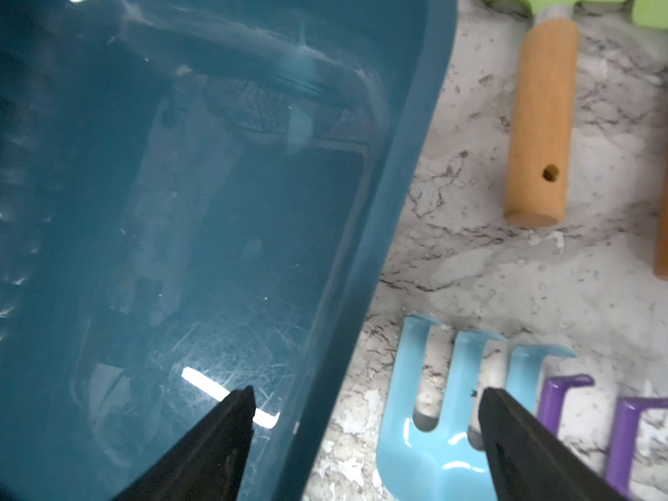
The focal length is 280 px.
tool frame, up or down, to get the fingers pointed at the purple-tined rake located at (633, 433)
down
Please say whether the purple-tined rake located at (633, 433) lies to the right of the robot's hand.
yes
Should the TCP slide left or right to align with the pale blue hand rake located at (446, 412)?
right
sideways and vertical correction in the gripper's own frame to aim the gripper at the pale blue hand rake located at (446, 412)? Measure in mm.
right: 40 mm / down: 36 mm
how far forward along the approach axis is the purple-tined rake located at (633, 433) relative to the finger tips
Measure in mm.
15 mm
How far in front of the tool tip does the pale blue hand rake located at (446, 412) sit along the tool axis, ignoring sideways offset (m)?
0.024 m
